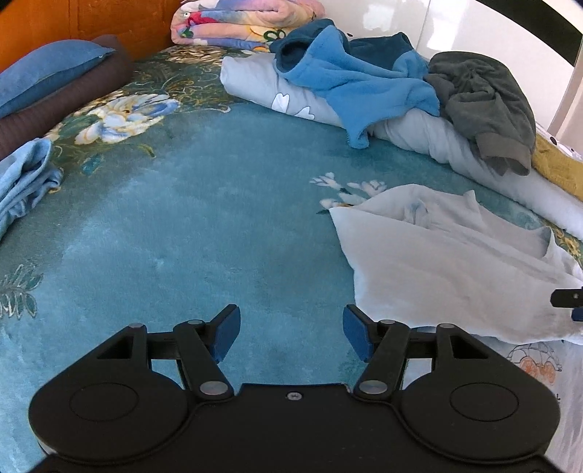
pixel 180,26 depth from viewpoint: 66.0 cm
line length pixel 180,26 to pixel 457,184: 97.9 cm
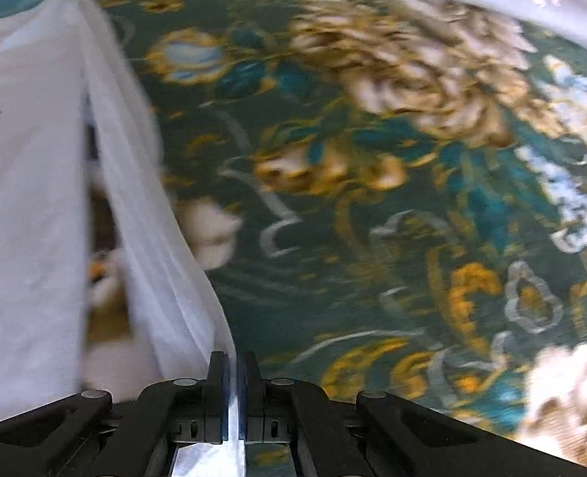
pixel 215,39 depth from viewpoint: 33.9 cm
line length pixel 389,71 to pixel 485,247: 18.1 cm
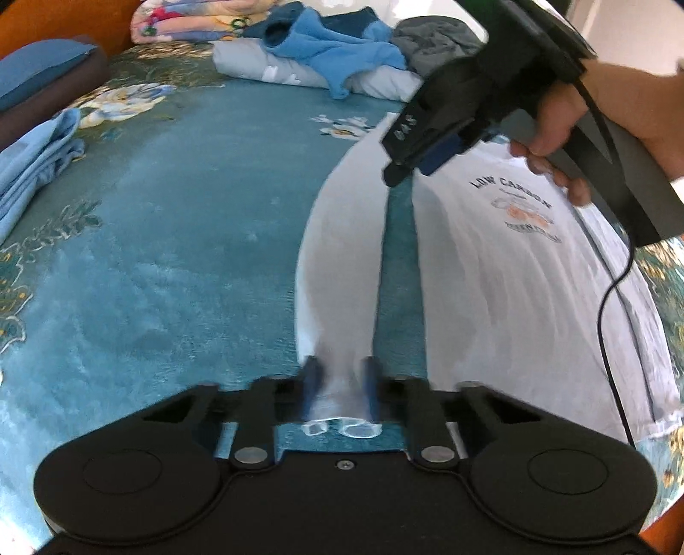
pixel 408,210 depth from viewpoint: 30.2 cm
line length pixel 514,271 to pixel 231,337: 24.2 cm
